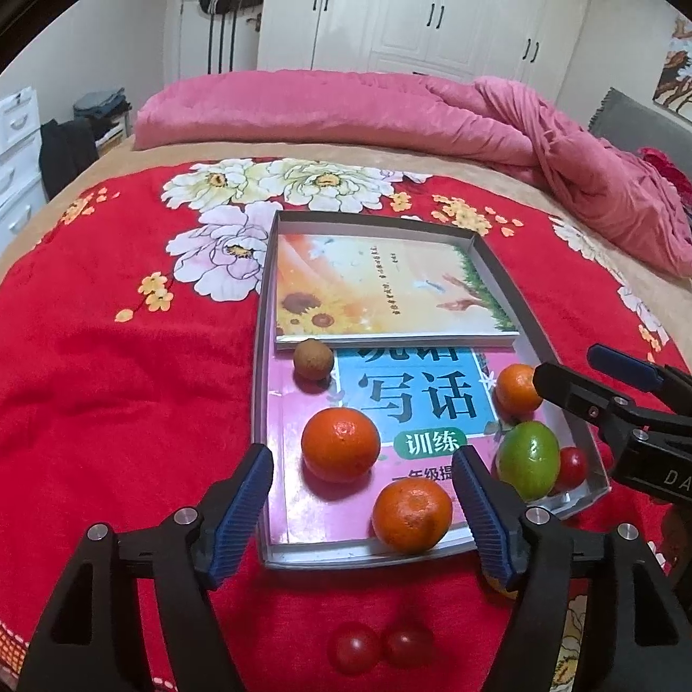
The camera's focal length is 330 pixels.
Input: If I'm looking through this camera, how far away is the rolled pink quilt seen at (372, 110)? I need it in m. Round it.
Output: It's 0.52 m away.
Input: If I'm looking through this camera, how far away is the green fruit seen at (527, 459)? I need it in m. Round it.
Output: It's 0.17 m away.
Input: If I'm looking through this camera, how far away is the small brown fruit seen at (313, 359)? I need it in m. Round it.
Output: It's 0.20 m away.
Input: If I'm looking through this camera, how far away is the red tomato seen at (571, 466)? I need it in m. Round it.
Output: It's 0.18 m away.
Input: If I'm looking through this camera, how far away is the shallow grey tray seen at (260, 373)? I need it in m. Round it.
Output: It's 0.19 m away.
